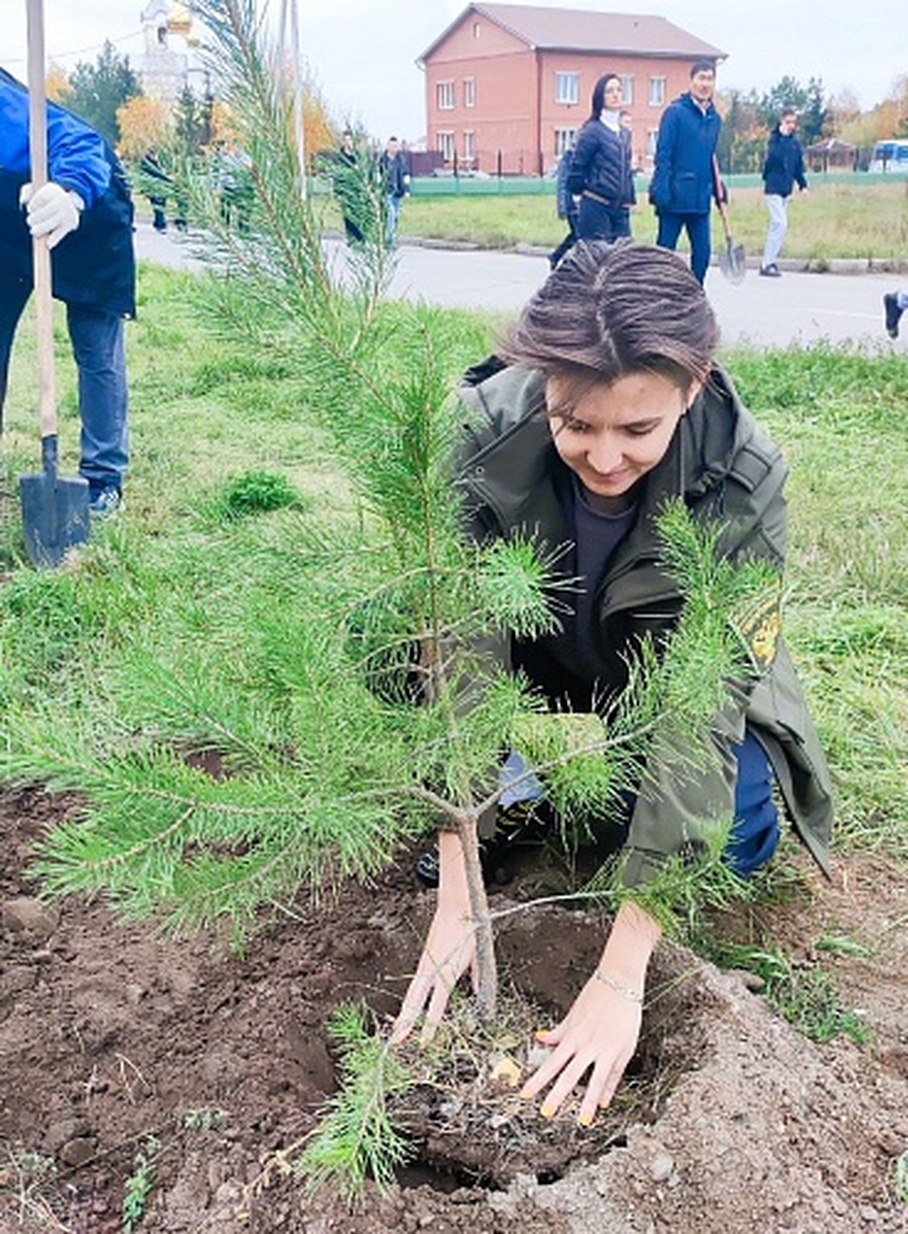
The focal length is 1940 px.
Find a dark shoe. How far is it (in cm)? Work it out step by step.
Pixel: (497, 845)
Opposite edges: (420, 882), (544, 818)
Size in the image = sqrt((544 - 420)**2 + (882 - 818)**2) = 140 px
Physical size ~ 18.3 cm
Distance = focal length * physical size / size in the image = 1940 * 18.3 / 140 = 253.6 cm
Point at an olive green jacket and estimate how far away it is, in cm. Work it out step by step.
Pixel: (647, 596)
Opposite edges: (524, 368), (825, 872)
Size in the image = sqrt((825 - 524)**2 + (872 - 368)**2) = 587 px
Physical size ~ 65.0 cm
Distance = focal length * physical size / size in the image = 1940 * 65.0 / 587 = 214.8 cm
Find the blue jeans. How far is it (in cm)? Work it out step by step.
Pixel: (748, 805)
Opposite edges: (499, 781), (778, 815)
Size in the image = sqrt((778 - 499)**2 + (815 - 781)**2) = 281 px
Physical size ~ 35.0 cm
Distance = focal length * physical size / size in the image = 1940 * 35.0 / 281 = 241.6 cm
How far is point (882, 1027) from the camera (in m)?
2.241
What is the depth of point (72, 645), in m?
3.095
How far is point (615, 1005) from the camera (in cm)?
202.1
